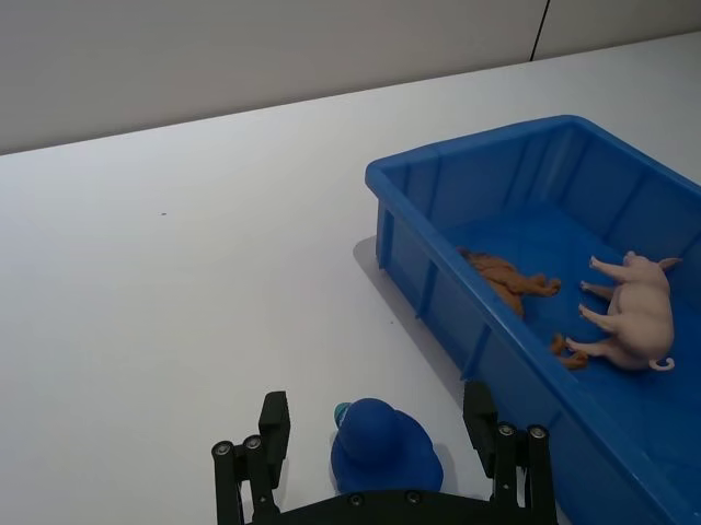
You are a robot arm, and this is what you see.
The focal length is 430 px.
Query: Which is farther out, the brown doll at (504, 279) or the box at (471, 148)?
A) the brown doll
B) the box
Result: B)
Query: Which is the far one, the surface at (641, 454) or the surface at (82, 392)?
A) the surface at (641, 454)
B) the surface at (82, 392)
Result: B)
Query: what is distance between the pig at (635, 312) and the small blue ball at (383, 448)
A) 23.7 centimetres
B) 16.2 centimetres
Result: B)
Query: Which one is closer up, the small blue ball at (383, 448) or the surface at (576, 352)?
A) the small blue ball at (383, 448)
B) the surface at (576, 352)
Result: A)
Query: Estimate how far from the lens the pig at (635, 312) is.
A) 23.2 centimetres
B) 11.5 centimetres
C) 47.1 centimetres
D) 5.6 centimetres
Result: A)
